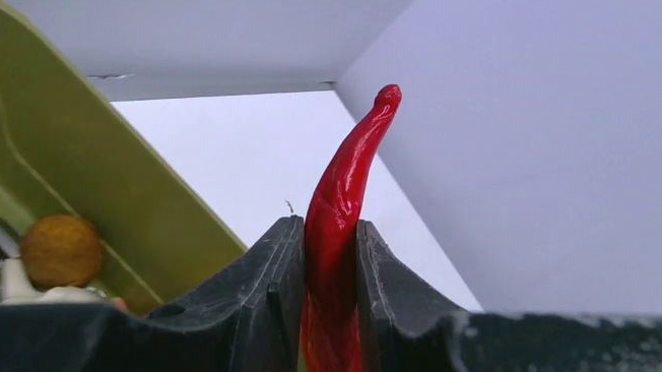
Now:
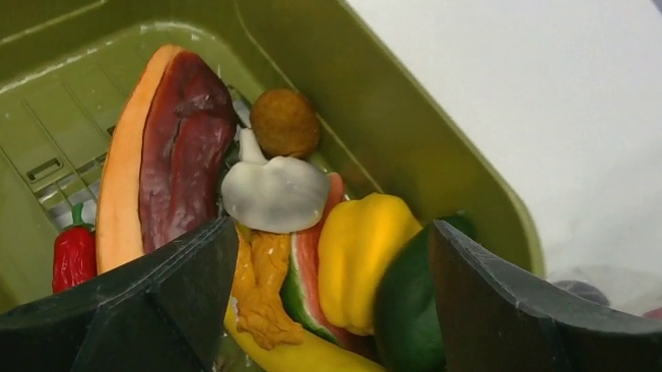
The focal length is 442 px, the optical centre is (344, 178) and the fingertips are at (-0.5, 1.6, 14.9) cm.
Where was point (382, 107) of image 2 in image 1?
[171, 228]
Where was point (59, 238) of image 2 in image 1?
out of view
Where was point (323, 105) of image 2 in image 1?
[109, 230]
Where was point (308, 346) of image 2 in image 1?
out of view
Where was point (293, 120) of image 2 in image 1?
[78, 248]
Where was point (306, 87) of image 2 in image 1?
[90, 213]
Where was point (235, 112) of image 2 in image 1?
out of view
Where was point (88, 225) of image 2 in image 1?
out of view
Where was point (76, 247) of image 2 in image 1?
out of view
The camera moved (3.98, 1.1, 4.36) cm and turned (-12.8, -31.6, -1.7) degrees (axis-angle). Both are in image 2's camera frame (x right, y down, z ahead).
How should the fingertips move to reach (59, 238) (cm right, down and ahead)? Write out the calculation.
Same point in image 1: out of view, so can't triangulate
Depth by eye ~ 29.0 cm
Right of the camera ~ -18.9 cm
Down from the camera ~ 4.0 cm
From the fingertips = (right, down, depth) - fingertips = (-18.9, 4.0, 29.0) - (-0.5, 1.6, 14.9) = (-18.4, 2.4, 14.1) cm
Would closing now pinch that exact spot? no
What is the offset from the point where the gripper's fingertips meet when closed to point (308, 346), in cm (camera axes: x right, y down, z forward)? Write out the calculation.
Same point in image 1: out of view, so can't triangulate
Depth by eye ~ 26.9 cm
Right of the camera = (x - centre x) * depth / focal length = (308 - 344) * 26.9 / 442 = -2.2 cm
Down from the camera = (y - centre y) * depth / focal length = (346 - 178) * 26.9 / 442 = 10.2 cm
From the fingertips = (right, down, depth) - fingertips = (-2.2, 10.2, 26.9) - (-0.5, 1.6, 14.9) = (-1.7, 8.6, 12.0) cm
Would closing now pinch that exact spot? no
